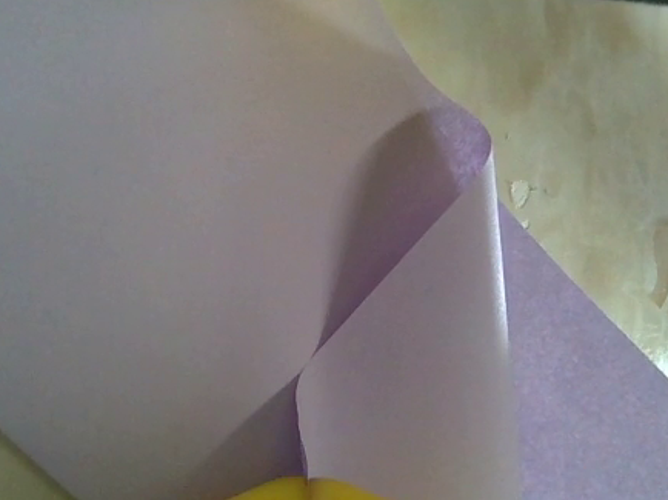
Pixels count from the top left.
Give me the range from the camera to point [661, 346]. Answer in inches.
8.2 in
Nearer to camera: point [45, 213], or point [480, 260]?
point [45, 213]
At what distance from the camera does point [182, 220] appear in inches?
3.5 in
Compare the depth of point [103, 374] and point [447, 128]. Which is farther?
point [447, 128]
Point [263, 48] is how far from point [661, 346] in inches?
6.9 in
Tell me the distance from the viewpoint to point [263, 48]. Answer in inches.
4.0 in
